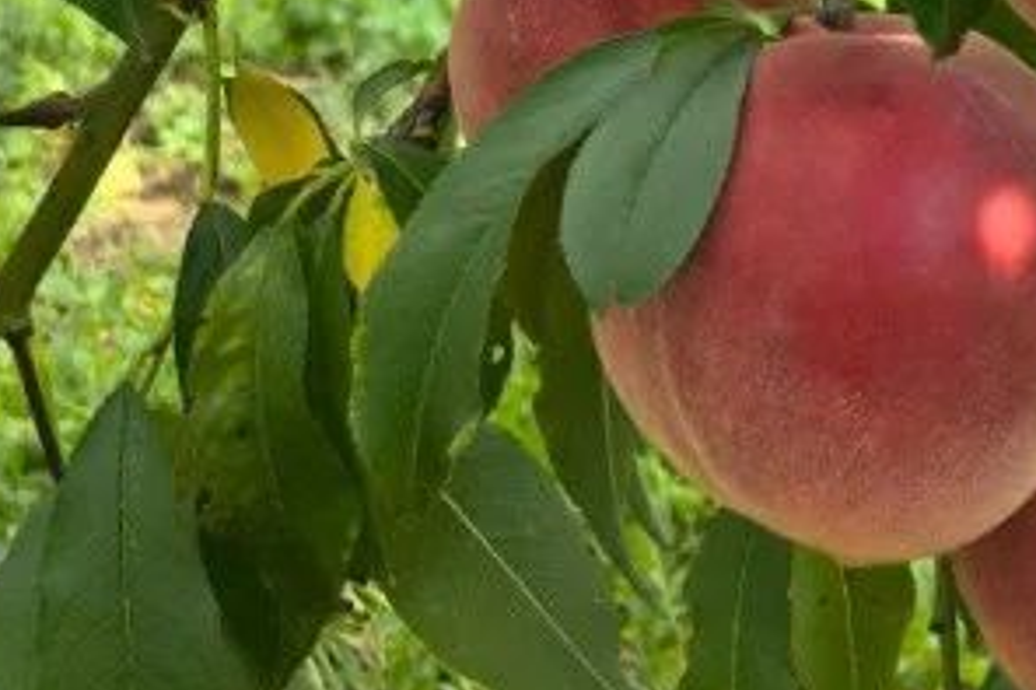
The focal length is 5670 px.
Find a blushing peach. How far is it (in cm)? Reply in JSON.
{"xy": [880, 299], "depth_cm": 84.0}
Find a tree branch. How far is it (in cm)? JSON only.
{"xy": [152, 36], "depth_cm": 96.3}
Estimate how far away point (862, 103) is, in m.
0.854
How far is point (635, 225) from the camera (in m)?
0.842
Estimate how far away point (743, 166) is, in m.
0.851
